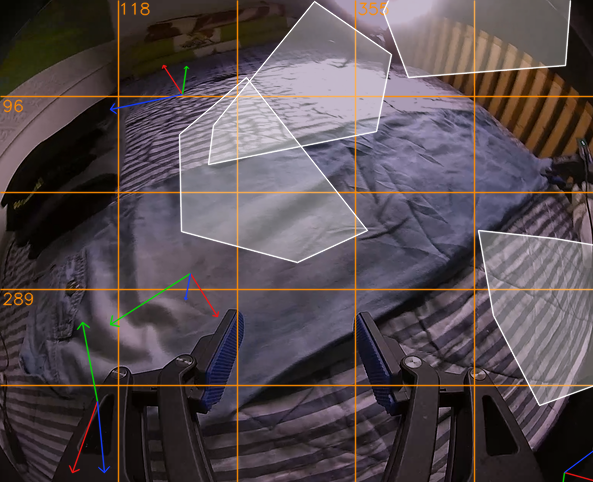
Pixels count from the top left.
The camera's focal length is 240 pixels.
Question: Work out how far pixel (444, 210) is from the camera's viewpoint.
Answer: approximately 0.202 metres

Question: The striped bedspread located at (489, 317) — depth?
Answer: approximately 0.158 metres

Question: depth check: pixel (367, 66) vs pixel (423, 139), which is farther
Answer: pixel (367, 66)

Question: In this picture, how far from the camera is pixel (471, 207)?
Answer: approximately 0.205 metres

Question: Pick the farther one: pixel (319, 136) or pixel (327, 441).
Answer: pixel (319, 136)

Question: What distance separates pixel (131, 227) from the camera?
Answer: approximately 0.204 metres

